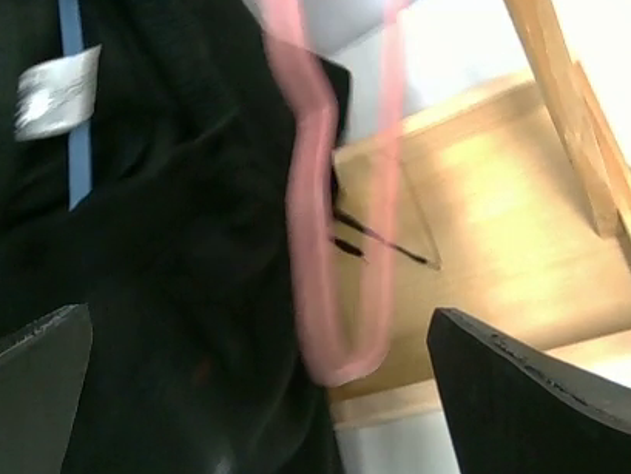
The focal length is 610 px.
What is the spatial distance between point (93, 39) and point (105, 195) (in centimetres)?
9.1

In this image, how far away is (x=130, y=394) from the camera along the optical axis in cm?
21.0

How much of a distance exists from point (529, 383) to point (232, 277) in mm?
191

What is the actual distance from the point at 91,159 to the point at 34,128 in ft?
0.096

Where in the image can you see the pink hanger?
(317, 210)

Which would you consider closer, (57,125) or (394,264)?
(57,125)

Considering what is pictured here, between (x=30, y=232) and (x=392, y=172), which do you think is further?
(x=392, y=172)

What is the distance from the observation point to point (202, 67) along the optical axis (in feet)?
0.984

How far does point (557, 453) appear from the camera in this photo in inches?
3.58

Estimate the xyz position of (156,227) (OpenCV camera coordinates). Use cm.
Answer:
(-6.6, -0.3, 24.5)

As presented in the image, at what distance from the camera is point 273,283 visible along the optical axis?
0.300 m

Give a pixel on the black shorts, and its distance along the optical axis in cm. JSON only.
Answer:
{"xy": [147, 241], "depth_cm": 23.9}

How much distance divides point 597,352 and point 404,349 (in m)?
0.158

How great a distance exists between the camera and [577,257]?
0.481 m

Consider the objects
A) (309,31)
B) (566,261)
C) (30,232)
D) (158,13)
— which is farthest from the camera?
(309,31)

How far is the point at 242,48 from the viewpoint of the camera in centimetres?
38.1

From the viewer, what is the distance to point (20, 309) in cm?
19.0

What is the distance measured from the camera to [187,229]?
0.262 m

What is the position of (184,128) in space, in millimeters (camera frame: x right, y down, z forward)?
(-64, -51, 286)
